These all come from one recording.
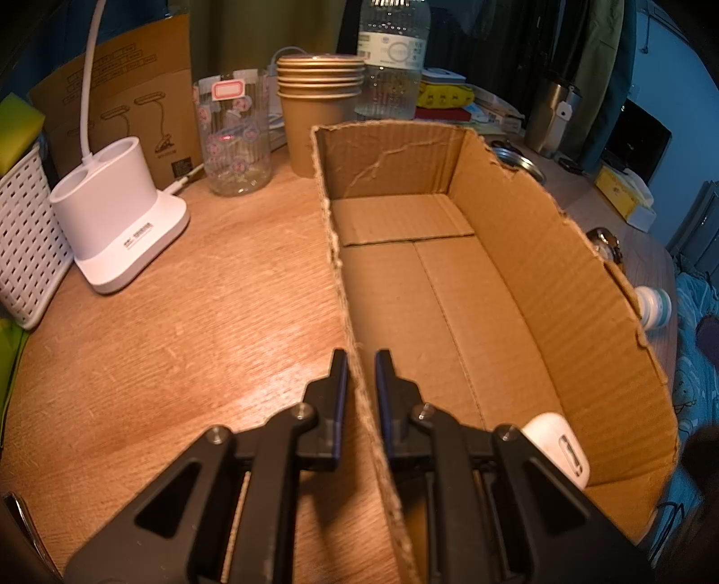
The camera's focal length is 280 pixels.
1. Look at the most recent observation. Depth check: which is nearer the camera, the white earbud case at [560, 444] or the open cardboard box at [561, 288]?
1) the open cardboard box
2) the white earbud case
2
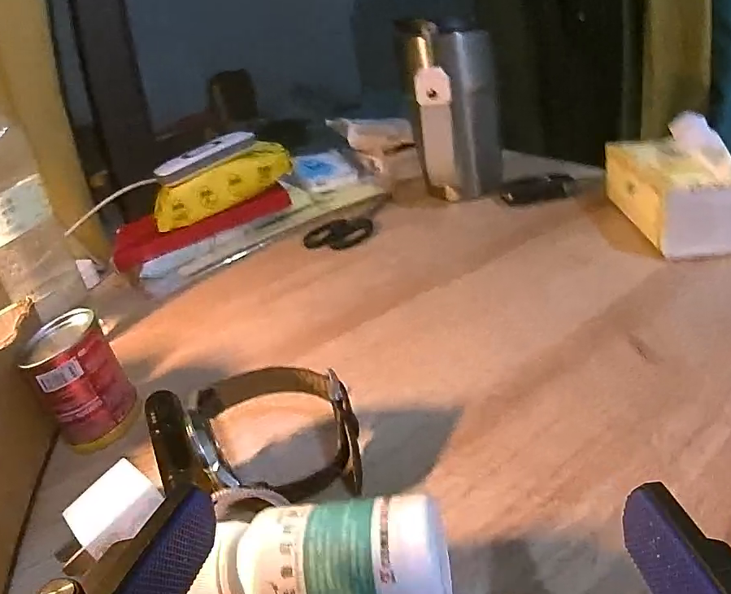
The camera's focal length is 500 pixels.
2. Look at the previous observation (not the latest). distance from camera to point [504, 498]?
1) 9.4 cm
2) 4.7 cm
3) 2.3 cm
2
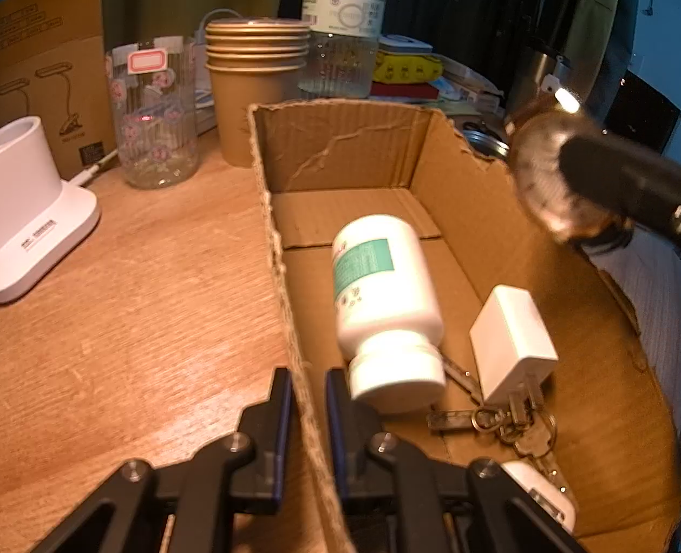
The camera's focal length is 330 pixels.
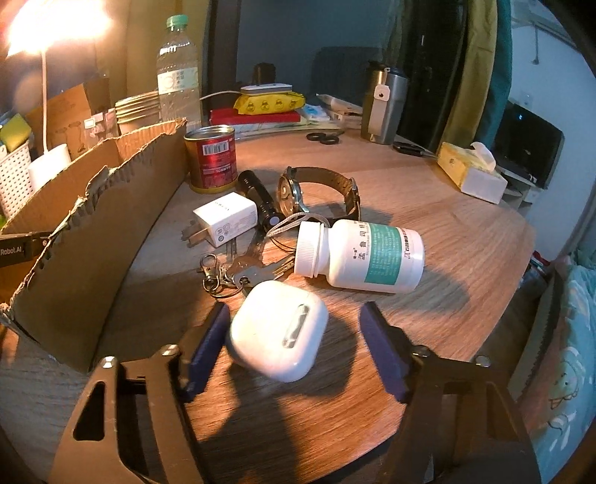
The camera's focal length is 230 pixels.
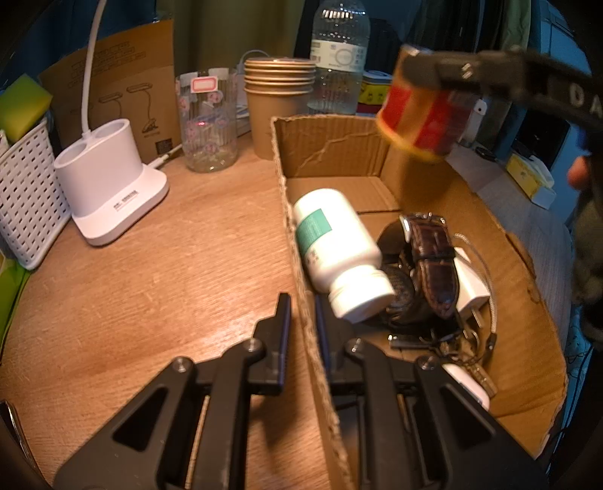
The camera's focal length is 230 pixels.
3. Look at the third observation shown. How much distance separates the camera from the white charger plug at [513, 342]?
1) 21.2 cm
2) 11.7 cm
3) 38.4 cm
2
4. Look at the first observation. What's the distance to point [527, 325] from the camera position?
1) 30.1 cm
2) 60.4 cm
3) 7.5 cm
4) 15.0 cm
4
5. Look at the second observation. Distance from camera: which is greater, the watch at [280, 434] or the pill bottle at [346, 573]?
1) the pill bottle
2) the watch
2
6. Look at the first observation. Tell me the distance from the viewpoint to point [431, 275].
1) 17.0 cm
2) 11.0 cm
1
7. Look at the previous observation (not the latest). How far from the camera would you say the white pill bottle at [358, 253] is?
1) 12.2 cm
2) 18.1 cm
1
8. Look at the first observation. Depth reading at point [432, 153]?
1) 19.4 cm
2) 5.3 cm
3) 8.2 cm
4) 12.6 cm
1
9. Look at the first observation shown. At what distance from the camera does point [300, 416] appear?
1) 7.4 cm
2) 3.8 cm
1
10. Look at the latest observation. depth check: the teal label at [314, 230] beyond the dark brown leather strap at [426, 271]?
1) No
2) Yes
2
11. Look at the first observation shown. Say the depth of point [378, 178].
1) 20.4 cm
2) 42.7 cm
1
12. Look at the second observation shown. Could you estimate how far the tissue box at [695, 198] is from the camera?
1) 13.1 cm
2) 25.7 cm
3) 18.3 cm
2
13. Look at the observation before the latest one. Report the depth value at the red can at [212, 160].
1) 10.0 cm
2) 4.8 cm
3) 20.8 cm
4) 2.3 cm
3
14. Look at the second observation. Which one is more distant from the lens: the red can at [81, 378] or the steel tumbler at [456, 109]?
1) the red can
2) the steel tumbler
2
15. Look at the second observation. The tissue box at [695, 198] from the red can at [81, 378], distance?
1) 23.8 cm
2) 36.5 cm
2
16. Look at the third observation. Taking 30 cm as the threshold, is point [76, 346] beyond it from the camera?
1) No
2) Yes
1
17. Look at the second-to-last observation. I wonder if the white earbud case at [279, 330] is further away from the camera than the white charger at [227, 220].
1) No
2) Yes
1
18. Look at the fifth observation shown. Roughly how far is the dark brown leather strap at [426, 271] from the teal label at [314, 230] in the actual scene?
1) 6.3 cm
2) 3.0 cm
1
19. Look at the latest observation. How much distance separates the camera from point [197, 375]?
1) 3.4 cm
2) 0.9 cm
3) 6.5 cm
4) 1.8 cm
3
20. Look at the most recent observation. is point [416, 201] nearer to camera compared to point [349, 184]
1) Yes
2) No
1
